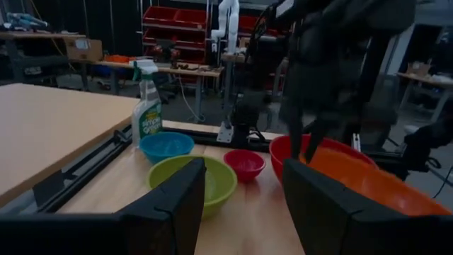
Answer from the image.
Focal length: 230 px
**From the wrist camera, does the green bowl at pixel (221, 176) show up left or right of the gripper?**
left

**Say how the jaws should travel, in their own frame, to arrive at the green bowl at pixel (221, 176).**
left by 2.8 centimeters; down by 23.1 centimeters; forward by 37.2 centimeters

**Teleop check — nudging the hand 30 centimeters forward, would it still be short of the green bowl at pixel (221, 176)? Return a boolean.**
true

